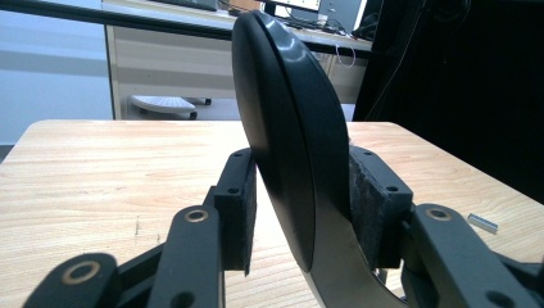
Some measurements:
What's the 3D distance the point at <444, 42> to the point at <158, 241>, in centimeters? 161.2cm or so.
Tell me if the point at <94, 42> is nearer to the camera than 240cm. Yep
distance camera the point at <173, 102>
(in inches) The point at <173, 102> sits about 78.3in away.
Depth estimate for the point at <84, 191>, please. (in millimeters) The point at <84, 191> sits about 321mm away.
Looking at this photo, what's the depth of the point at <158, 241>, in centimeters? It's roughly 27.9cm from the lens.
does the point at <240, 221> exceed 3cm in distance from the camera Yep
